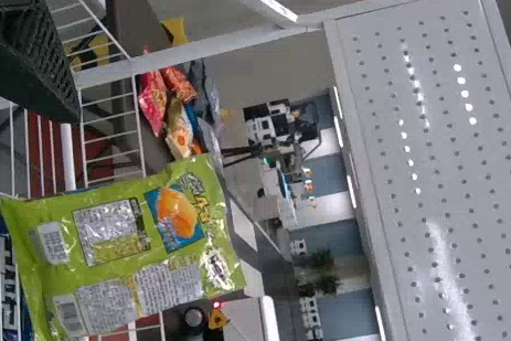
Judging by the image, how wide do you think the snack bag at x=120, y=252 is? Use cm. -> 13.6 cm
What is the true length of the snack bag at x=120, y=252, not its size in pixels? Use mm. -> 213 mm
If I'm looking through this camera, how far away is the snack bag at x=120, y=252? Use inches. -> 16.9 in
